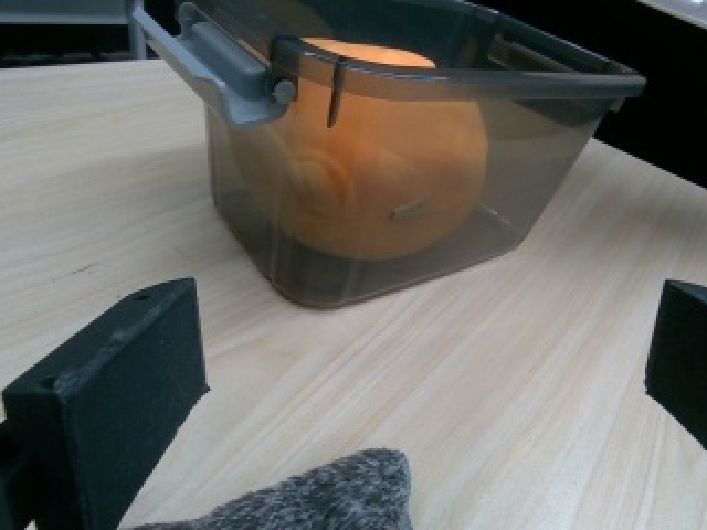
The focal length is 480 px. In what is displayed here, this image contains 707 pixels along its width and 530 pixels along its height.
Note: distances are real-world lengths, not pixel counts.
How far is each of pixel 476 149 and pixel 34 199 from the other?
24.2 centimetres

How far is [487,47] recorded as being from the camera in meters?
0.35

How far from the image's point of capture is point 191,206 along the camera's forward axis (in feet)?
0.99

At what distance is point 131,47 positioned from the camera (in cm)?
183.7

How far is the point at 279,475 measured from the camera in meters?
0.18

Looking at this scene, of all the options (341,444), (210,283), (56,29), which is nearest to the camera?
(341,444)

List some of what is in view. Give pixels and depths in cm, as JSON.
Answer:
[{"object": "container", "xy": [531, 166], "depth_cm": 26.7}, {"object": "toy", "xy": [378, 166], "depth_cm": 19.9}]

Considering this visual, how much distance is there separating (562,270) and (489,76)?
0.18m

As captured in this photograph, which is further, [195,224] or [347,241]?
[195,224]

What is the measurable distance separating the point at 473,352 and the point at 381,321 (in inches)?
2.02

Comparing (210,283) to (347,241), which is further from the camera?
(210,283)

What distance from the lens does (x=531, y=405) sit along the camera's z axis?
0.23 meters

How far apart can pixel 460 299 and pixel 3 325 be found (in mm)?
222

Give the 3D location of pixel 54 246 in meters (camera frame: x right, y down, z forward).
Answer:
(-0.151, -0.010, 0.251)

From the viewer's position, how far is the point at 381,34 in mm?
327

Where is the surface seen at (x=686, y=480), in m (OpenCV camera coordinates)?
(0.153, 0.099, 0.209)

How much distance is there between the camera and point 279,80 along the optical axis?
0.17m

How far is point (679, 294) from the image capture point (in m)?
0.08
